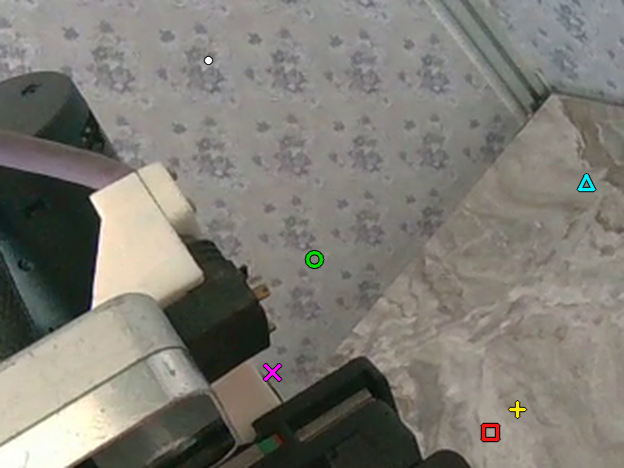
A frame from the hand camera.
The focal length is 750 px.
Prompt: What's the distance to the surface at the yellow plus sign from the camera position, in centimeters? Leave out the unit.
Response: 60.6

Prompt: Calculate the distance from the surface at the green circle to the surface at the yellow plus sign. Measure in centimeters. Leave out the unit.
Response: 32.7

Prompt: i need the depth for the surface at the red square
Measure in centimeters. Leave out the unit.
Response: 60.9

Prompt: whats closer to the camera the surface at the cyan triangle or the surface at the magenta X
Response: surface at the cyan triangle

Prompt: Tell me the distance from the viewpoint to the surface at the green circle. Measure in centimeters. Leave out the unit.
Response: 86.3

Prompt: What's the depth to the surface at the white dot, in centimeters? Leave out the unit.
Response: 75.8

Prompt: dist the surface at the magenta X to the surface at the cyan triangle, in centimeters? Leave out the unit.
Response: 41.1

